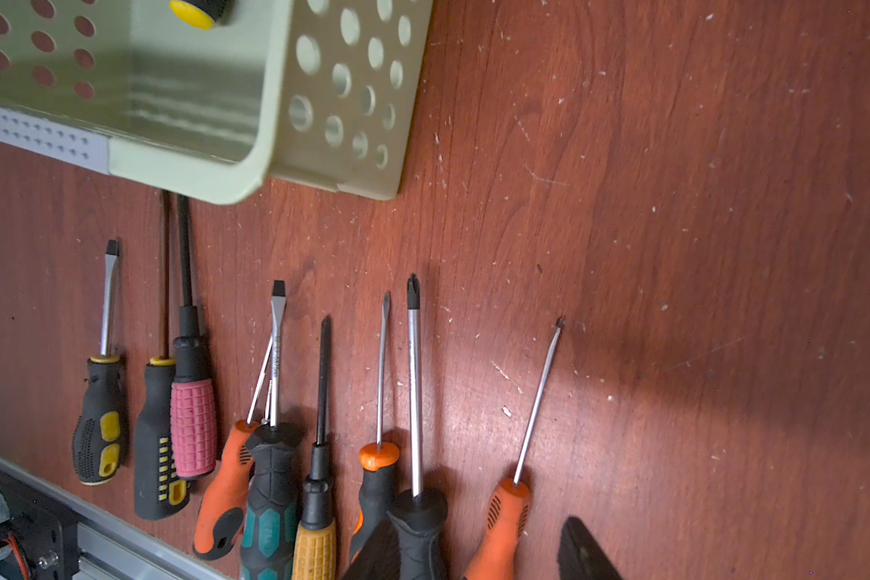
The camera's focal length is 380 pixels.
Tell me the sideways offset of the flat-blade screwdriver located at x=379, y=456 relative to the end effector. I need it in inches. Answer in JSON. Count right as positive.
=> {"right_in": -2.1}
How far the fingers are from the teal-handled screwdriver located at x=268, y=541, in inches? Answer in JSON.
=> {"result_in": 6.9}
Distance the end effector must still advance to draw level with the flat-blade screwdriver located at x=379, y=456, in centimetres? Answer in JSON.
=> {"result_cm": 7.7}
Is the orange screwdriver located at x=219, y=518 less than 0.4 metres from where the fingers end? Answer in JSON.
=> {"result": true}
